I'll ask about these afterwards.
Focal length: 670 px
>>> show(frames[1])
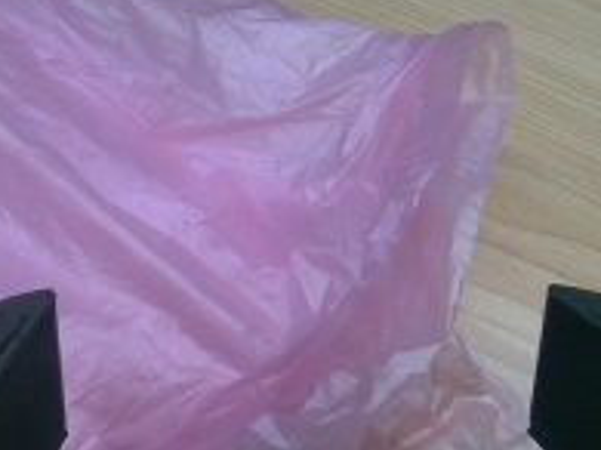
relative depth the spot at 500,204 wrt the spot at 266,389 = 6.3 centimetres
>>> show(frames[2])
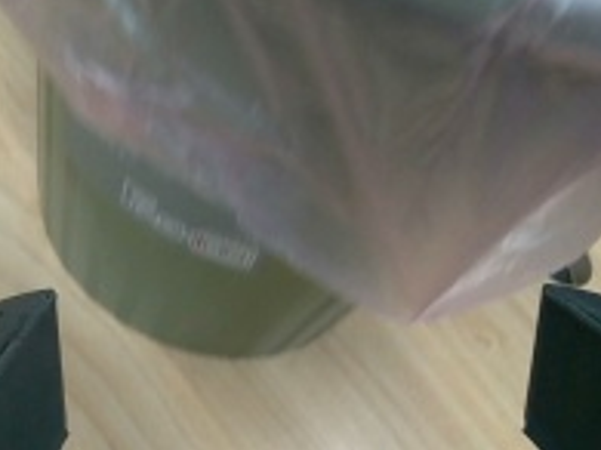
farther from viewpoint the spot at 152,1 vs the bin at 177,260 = the bin at 177,260
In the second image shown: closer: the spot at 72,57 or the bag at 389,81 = the bag at 389,81
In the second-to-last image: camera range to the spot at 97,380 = 9.6 centimetres
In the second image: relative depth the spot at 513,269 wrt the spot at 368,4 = 5.8 centimetres
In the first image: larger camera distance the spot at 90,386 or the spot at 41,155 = the spot at 41,155
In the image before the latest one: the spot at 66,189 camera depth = 11.6 centimetres
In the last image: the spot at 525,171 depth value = 15.3 centimetres
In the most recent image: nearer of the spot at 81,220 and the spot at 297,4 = the spot at 297,4
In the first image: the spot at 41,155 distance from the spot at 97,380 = 4.7 centimetres
